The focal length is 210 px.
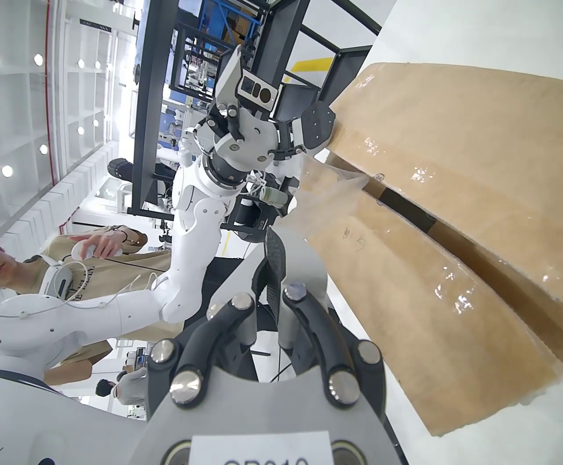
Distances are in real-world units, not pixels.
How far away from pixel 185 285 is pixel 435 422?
43.9 cm

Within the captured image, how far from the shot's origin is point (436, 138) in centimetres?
16.6

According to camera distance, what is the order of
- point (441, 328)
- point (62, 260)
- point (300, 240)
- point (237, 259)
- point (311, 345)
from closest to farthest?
point (311, 345), point (300, 240), point (441, 328), point (62, 260), point (237, 259)

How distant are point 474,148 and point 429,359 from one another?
0.165m

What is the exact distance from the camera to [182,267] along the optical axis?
0.425 m

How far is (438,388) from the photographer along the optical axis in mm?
153

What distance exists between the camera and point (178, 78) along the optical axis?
134.3cm

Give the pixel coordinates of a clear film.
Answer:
(324, 193)

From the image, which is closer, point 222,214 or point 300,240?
point 300,240

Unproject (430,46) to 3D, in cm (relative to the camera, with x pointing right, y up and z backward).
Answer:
(29.0, 33.5, -35.8)

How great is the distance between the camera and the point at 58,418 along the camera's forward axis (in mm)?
237

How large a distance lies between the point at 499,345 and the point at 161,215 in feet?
2.798

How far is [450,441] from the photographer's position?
0.245 meters

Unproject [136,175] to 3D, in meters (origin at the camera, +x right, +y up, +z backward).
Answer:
(-0.415, 0.157, -0.634)

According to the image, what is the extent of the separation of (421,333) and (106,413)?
1.483 ft

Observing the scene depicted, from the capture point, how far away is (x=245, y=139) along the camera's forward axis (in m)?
0.245

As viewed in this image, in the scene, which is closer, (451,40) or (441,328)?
(441,328)

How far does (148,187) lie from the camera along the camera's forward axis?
76.2cm
